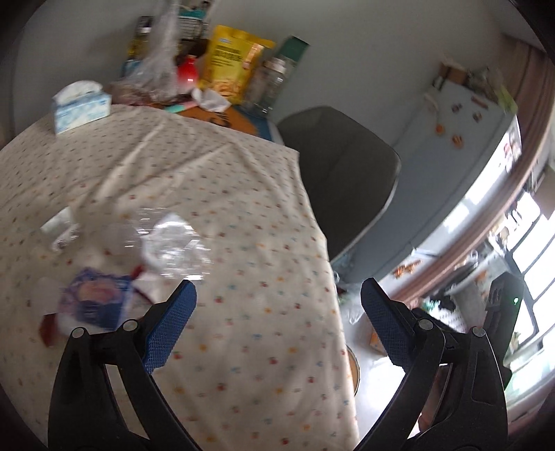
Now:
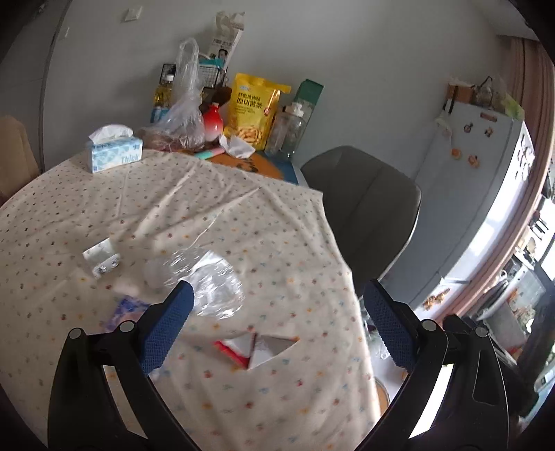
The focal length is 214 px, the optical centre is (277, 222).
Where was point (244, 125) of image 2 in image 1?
[220, 78]
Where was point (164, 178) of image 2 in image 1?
[131, 134]
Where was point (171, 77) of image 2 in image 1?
[146, 29]
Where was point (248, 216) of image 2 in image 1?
[218, 174]
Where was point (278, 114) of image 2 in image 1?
[257, 69]
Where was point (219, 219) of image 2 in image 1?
[186, 176]
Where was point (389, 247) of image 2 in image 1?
[364, 212]
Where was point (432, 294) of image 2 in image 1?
[402, 263]
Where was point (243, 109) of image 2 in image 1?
[220, 62]
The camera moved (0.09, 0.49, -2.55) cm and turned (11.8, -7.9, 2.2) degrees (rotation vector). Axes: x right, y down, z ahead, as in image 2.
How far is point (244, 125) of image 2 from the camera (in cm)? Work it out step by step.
In image 1: (220, 78)
Lens distortion: too large to triangulate
Depth ~ 71.3 cm
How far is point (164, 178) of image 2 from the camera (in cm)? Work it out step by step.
In image 1: (131, 134)
Lens distortion: too large to triangulate
Depth ~ 41.0 cm
